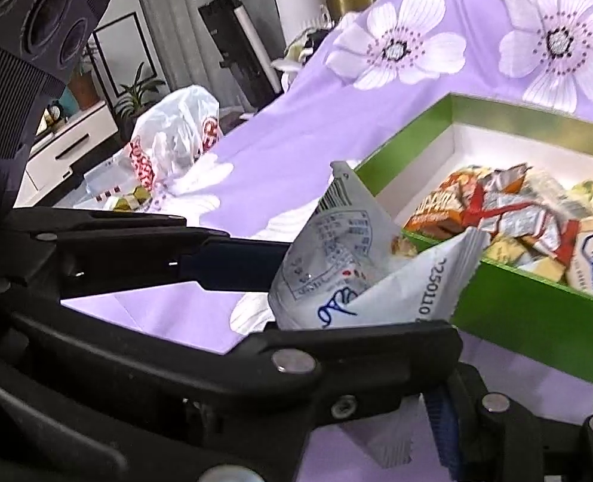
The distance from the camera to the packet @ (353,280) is 9 centimetres.
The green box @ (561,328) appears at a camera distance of 14 centimetres.
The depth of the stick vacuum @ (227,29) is 117 centimetres.
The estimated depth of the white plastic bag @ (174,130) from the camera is 78 centimetres.
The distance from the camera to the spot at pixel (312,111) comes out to 50 centimetres.
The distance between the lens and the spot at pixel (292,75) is 67 centimetres.
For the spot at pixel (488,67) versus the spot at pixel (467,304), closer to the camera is the spot at pixel (467,304).
